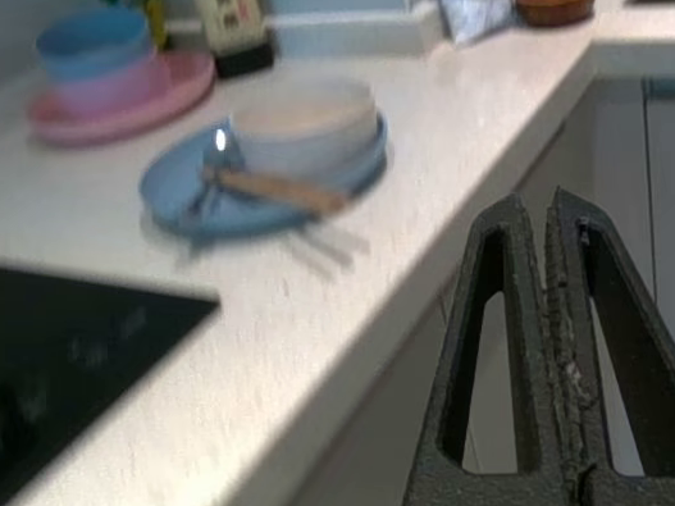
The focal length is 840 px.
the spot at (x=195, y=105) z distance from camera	930 millimeters.
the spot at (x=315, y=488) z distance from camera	514 millimeters.
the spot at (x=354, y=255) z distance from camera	571 millimeters.
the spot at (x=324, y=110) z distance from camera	685 millimeters.
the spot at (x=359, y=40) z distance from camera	936 millimeters.
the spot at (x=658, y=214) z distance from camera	903 millimeters.
